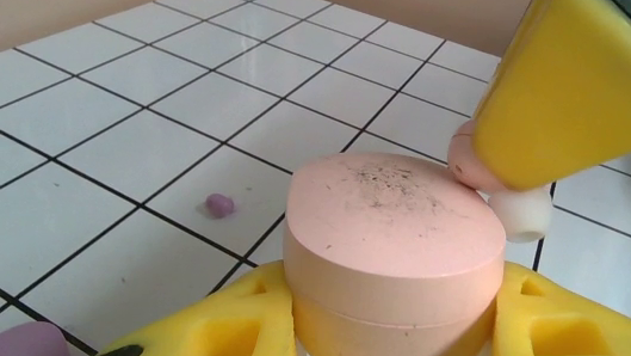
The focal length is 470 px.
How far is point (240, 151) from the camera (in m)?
0.44
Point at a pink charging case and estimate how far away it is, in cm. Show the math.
Location: (394, 246)
Endpoints: (285, 264), (501, 280)
Apparent size = sqrt((501 - 285)**2 + (280 - 264)**2) = 217 px
True size ~ 3.4 cm
Depth = focal length * true size / apparent size = 470 * 3.4 / 217 = 7.4 cm
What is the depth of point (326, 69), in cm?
59.7
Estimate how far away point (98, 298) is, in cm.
30.5
